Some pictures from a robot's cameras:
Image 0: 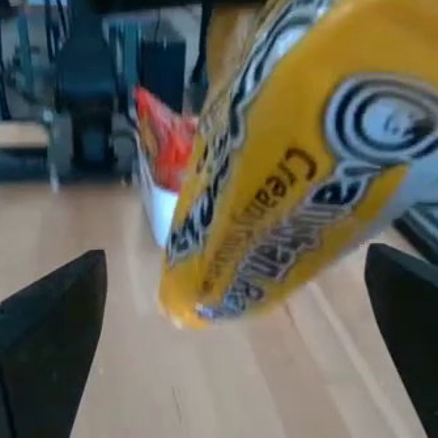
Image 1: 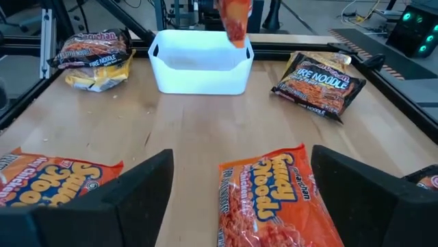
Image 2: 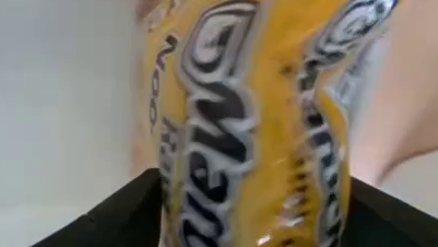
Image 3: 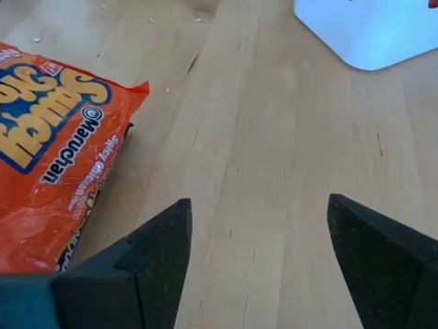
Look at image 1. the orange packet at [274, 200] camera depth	21.8 centimeters
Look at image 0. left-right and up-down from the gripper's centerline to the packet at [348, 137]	1.5 centimeters right, 4.1 centimeters up
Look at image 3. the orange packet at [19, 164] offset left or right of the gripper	10.8 centimeters left
